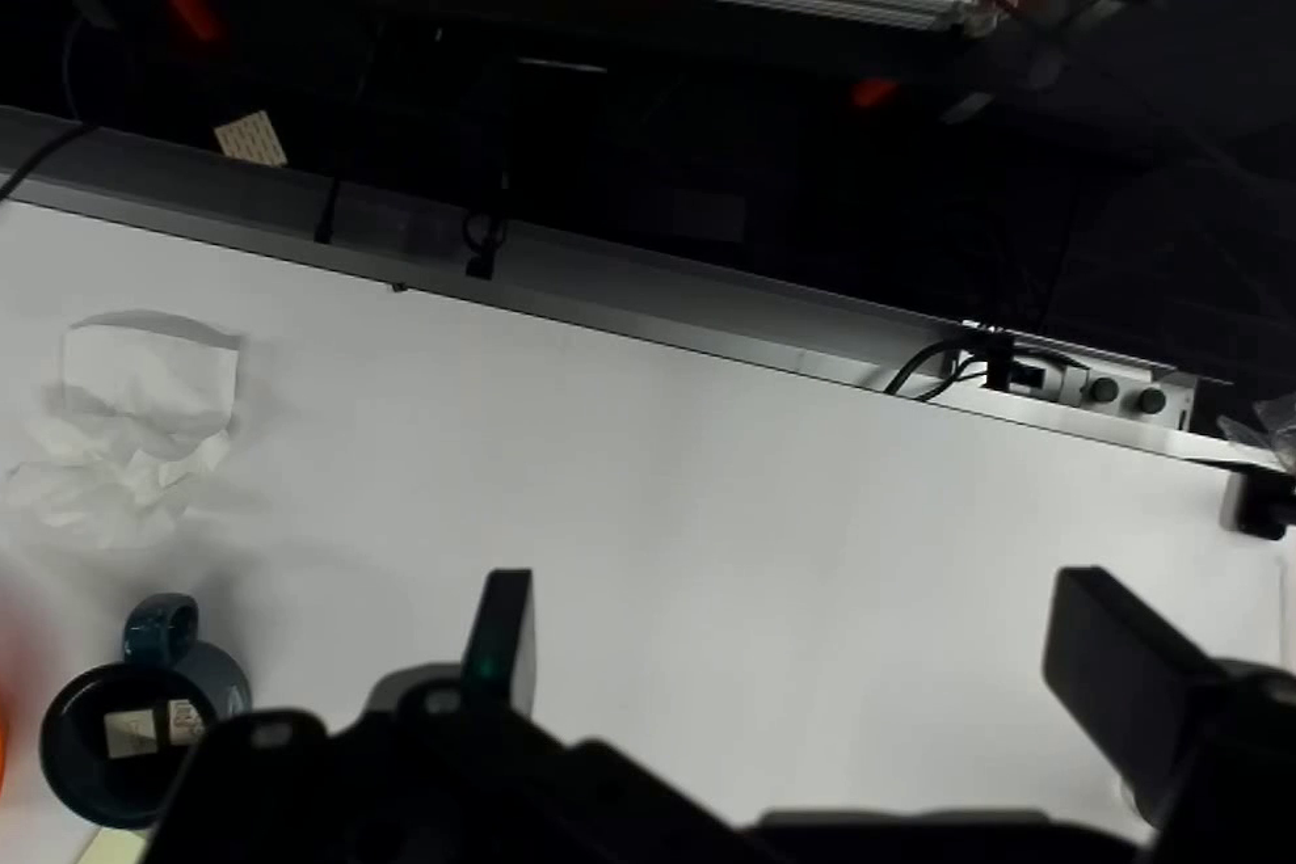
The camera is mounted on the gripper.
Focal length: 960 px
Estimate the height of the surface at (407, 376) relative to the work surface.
0.000 meters

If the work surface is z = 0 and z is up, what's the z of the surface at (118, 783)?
0.098 meters

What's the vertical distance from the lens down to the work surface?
0.696 meters

